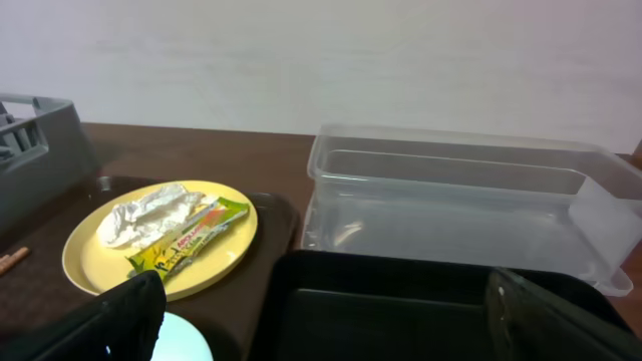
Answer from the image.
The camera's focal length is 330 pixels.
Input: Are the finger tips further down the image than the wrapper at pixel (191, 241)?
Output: Yes.
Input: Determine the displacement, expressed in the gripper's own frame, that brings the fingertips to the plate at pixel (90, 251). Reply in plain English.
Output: In the end effector's own frame, reaching the plate at pixel (90, 251) takes a move of 0.230 m to the left, 0.129 m down and 0.191 m forward.
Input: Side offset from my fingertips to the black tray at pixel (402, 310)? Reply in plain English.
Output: The lateral shift required before the jaws line up with the black tray at pixel (402, 310) is 0.074 m to the right.
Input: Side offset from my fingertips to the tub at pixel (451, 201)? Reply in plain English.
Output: The lateral shift required before the jaws line up with the tub at pixel (451, 201) is 0.155 m to the right.
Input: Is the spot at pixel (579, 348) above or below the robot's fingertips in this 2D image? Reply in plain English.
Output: The spot at pixel (579, 348) appears below the robot's fingertips in the 2D image.
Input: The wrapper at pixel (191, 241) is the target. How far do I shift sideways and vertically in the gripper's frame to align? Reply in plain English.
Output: Aligning the claw with the wrapper at pixel (191, 241) in the gripper's frame takes 0.129 m to the left and 0.122 m down.
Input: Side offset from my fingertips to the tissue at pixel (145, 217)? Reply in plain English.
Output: The lateral shift required before the jaws line up with the tissue at pixel (145, 217) is 0.187 m to the left.
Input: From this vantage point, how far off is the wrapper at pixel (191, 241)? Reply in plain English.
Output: The camera depth at the wrapper at pixel (191, 241) is 0.327 m.
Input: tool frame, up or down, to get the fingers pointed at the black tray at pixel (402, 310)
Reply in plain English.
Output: In the gripper's own frame, pointing straight at the black tray at pixel (402, 310) requires the gripper to move down.
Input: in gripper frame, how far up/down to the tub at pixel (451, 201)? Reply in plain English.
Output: The TCP, moving up or down in gripper coordinates to center on the tub at pixel (451, 201), needs to go 0.110 m down.
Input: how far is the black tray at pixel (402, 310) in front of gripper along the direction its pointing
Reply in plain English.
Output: Ignoring sideways offset, the black tray at pixel (402, 310) is ahead of the fingertips along the approach axis by 0.140 m.
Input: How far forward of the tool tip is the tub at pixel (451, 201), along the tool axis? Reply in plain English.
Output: Along the gripper's pointing direction, the tub at pixel (451, 201) lies ahead of the fingertips by 0.265 m.
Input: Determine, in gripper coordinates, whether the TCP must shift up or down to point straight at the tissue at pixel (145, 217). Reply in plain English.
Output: To aim directly at the tissue at pixel (145, 217), the end effector must shift, in its own frame, down.
